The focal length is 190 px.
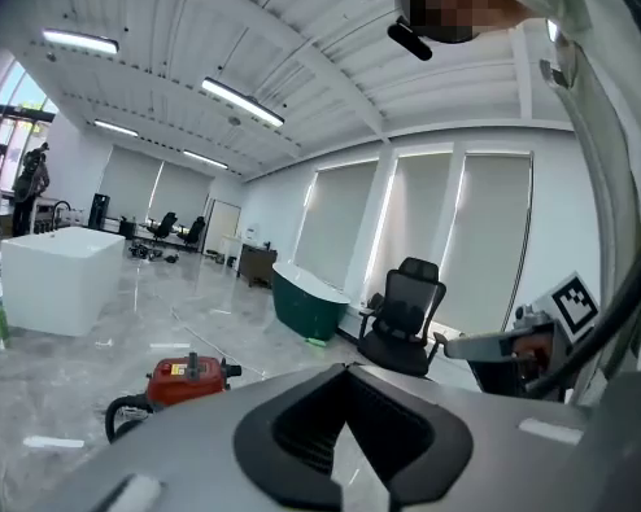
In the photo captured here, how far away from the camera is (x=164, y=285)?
2403 mm

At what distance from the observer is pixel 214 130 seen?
12.132 feet

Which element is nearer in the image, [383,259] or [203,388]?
[203,388]

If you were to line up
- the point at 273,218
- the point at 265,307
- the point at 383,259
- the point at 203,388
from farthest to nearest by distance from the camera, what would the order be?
the point at 273,218
the point at 265,307
the point at 383,259
the point at 203,388

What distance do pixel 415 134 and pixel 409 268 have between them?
185.2 cm

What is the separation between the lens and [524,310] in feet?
0.52

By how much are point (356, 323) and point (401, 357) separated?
3.707 ft

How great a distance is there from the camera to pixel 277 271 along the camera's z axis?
250.2 cm

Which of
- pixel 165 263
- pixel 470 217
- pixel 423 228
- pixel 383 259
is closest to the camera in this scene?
pixel 470 217

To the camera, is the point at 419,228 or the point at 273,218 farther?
the point at 273,218

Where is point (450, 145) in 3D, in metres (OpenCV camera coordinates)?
(1.481, -1.333, 1.837)

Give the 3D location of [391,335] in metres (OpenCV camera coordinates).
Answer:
(0.614, 0.698, 1.555)

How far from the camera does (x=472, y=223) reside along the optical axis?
1.65m

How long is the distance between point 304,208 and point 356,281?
79.09 inches

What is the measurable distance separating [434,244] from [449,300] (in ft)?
2.00

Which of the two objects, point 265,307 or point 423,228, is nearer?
point 423,228

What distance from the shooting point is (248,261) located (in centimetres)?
393.9

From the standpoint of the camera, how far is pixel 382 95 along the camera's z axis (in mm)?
1895

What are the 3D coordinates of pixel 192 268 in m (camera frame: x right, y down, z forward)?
(-2.745, 0.243, 3.870)

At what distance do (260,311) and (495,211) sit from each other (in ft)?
9.99

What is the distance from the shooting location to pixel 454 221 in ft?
5.87

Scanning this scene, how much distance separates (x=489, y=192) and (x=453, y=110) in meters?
1.01

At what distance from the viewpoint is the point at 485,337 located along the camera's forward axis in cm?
15.3
